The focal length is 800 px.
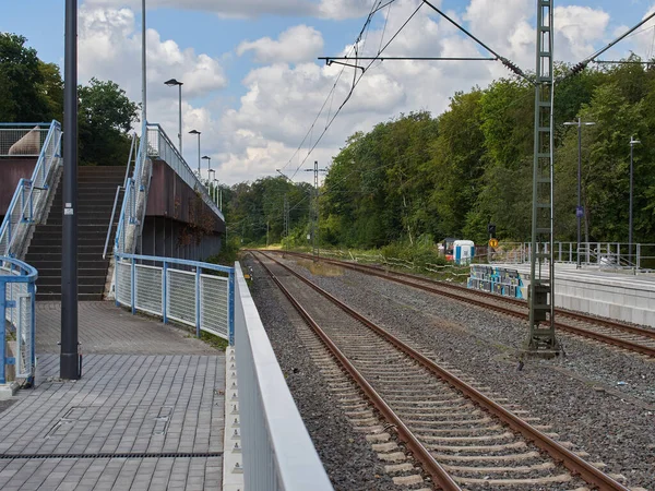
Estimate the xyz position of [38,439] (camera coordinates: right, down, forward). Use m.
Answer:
(-2.39, 1.60, 6.65)

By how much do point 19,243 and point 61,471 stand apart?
14.9m

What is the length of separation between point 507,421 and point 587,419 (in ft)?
3.33

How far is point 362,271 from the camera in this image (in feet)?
153

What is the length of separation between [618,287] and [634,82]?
1875 inches

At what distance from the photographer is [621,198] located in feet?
186

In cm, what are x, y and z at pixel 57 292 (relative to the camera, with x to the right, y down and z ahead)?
(-612, 108, 1823)

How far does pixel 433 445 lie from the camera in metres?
7.61

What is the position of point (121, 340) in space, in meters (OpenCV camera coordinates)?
(-3.16, 1.47, 12.37)

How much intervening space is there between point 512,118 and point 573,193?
19578 millimetres

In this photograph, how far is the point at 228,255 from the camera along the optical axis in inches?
2219

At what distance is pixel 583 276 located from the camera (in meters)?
28.7

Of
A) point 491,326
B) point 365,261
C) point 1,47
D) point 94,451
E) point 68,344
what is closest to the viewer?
point 94,451

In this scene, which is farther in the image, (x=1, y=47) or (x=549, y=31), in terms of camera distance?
(x=1, y=47)

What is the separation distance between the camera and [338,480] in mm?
6566

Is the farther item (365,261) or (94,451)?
(365,261)

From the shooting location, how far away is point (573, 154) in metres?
52.9

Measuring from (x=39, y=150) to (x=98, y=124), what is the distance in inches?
1485

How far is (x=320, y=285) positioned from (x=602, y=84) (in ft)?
144

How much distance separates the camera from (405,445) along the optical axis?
7.56 metres

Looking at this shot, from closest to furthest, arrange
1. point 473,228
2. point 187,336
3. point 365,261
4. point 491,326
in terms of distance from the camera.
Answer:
point 187,336
point 491,326
point 365,261
point 473,228

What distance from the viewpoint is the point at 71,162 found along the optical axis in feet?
30.7

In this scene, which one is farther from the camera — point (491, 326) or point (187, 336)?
point (491, 326)
